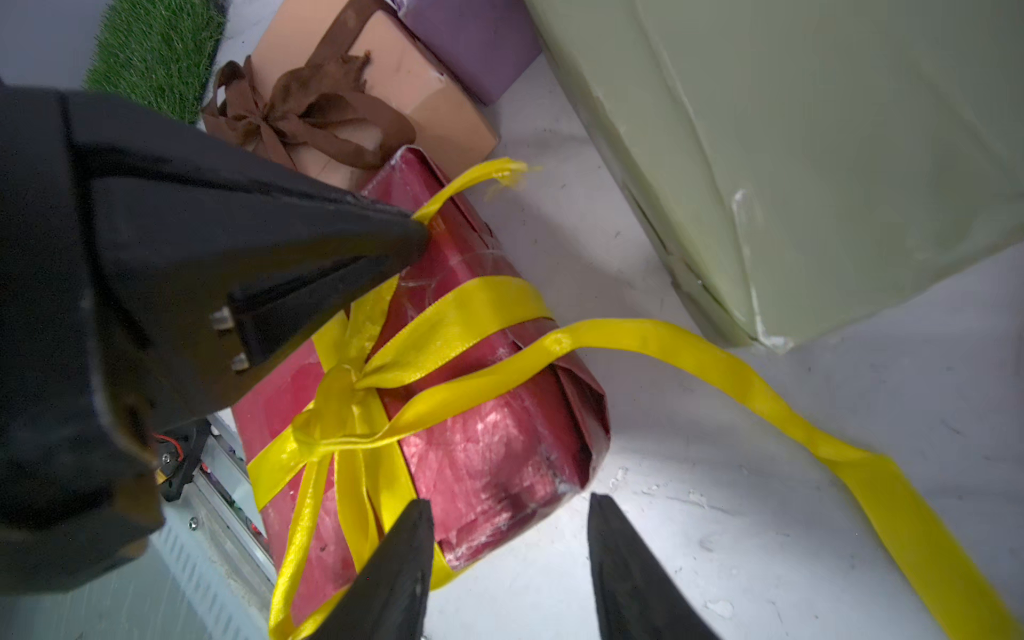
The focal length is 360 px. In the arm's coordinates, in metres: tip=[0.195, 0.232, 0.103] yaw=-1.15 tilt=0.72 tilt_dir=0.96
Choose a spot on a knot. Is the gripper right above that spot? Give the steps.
Knot: pixel (332, 387)
Going straight down, the gripper lands at: (526, 500)
Gap right in the picture ≈ -0.068 m
Gap up in the picture ≈ 0.029 m
Picture right, in the arm's axes = (cos(yaw), sin(yaw)) = (cos(-1.15), sin(-1.15)) = (0.408, -0.913)
Picture up, in the arm's axes = (-sin(yaw), cos(yaw)) = (0.913, 0.408)
Move = gap right * picture right + gap up * picture up = -0.068 * (0.408, -0.913) + 0.029 * (0.913, 0.408) = (-0.001, 0.074) m
New position = tip + move = (0.195, 0.232) + (-0.001, 0.074) = (0.194, 0.306) m
Distance to move = sqrt((-0.001)^2 + 0.074^2) = 0.074 m
Lined up (within 0.02 m)? 0.074 >= 0.02, so no
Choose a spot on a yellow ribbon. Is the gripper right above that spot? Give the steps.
Yellow ribbon: pixel (460, 326)
Going straight down, the gripper lands at: (526, 500)
Gap right in the picture ≈ -0.023 m
Gap up in the picture ≈ 0.049 m
Picture right, in the arm's axes = (cos(yaw), sin(yaw)) = (cos(-1.15), sin(-1.15)) = (0.408, -0.913)
Picture up, in the arm's axes = (-sin(yaw), cos(yaw)) = (0.913, 0.408)
Move = gap right * picture right + gap up * picture up = -0.023 * (0.408, -0.913) + 0.049 * (0.913, 0.408) = (0.035, 0.041) m
New position = tip + move = (0.195, 0.232) + (0.035, 0.041) = (0.230, 0.273) m
Distance to move = sqrt(0.035^2 + 0.041^2) = 0.054 m
Lined up (within 0.02 m)? 0.054 >= 0.02, so no
